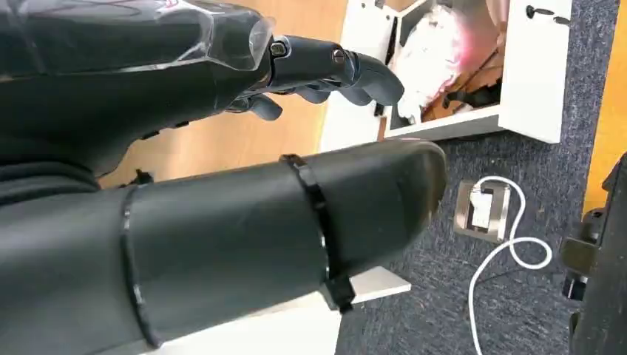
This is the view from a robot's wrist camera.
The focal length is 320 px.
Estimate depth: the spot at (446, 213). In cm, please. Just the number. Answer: 47.2
